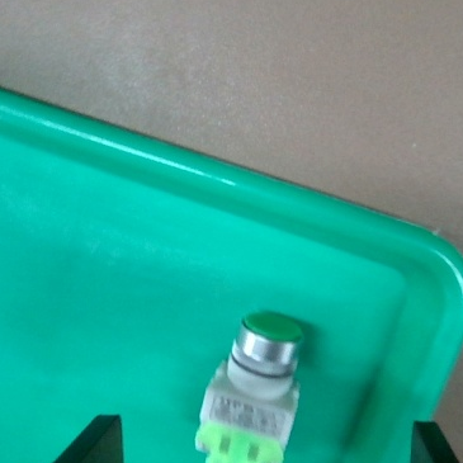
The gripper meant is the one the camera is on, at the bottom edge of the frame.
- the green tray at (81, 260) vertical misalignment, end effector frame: Up by 0.06 m.
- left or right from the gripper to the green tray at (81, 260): Left.
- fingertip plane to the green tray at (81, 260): 0.06 m.
